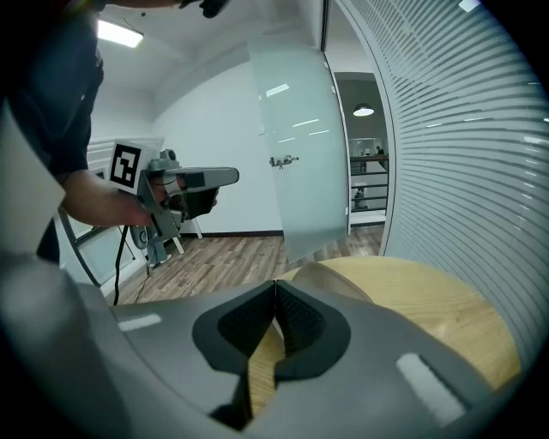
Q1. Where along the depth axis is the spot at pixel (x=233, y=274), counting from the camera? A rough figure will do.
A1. 130 centimeters.

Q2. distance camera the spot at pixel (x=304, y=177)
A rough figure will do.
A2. 111 centimeters.

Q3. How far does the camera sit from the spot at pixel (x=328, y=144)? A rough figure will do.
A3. 114 centimeters.

